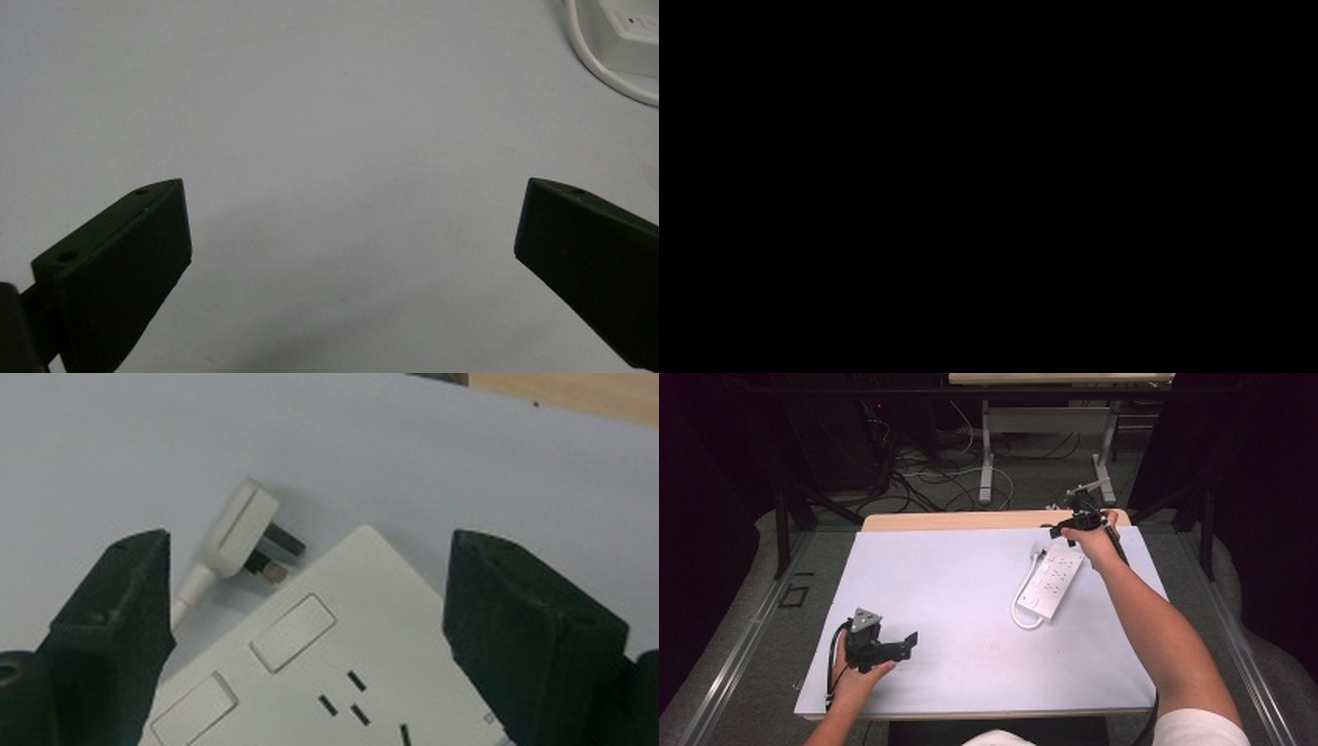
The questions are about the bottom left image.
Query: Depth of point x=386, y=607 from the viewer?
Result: 195 mm or so.
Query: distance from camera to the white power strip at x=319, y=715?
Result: I'd say 184 mm.
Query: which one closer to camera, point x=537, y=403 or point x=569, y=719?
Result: That would be point x=569, y=719.
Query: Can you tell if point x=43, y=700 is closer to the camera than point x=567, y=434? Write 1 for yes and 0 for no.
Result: 1
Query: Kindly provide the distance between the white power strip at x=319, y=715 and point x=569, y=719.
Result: That's roughly 117 mm.
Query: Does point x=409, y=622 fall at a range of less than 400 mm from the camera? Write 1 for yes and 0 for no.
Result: 1
